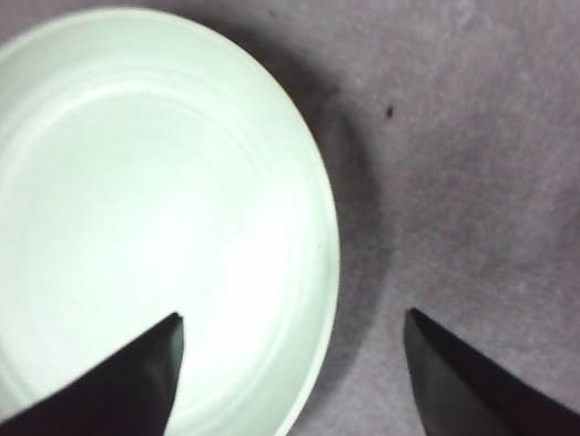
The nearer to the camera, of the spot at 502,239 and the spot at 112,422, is the spot at 112,422.
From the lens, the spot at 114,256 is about 0.217 meters away.
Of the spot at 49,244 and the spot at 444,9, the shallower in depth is the spot at 444,9.
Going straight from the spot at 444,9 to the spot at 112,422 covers 0.177 meters.
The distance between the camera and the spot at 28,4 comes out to 0.243 meters.
